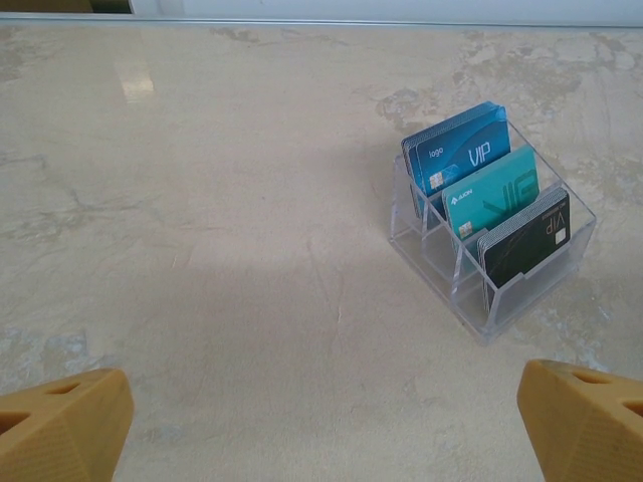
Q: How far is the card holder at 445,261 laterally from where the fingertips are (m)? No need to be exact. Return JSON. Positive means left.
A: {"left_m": -0.08}
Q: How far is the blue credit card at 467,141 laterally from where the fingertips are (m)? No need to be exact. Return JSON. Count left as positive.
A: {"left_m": -0.10}
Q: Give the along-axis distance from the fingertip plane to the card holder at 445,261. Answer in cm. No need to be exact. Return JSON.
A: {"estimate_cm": 15}
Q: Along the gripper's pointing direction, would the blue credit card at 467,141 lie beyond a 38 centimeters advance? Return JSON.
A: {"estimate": false}
